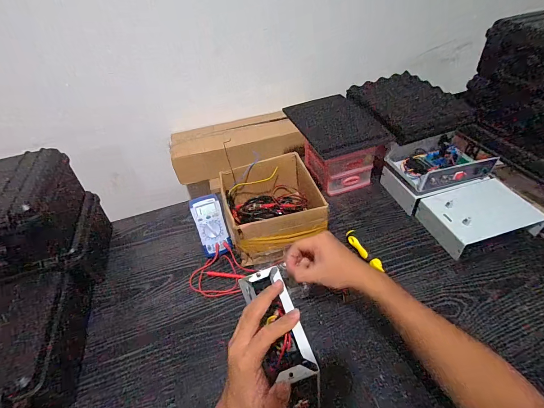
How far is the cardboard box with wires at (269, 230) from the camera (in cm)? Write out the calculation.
Opposite edges: (228, 231), (328, 203)
Real size ≈ 24.6 cm
Apparent size = sqrt((328 - 228)^2 + (231 - 203)^2) = 104 px
Focal length ≈ 280 px
Distance from the camera = focal length * real size / apparent size = 280 * 24.6 / 104 = 66.2 cm
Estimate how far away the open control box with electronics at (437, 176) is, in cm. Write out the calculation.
Opposite edges: (400, 206), (498, 157)
Real size ≈ 27.9 cm
Apparent size = sqrt((498 - 400)^2 + (206 - 157)^2) = 110 px
Distance from the camera = focal length * real size / apparent size = 280 * 27.9 / 110 = 71.0 cm
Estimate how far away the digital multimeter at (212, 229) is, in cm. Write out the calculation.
Opposite edges: (203, 196), (219, 254)
Real size ≈ 14.2 cm
Apparent size = sqrt((219 - 203)^2 + (254 - 196)^2) = 60 px
Distance from the camera = focal length * real size / apparent size = 280 * 14.2 / 60 = 66.3 cm
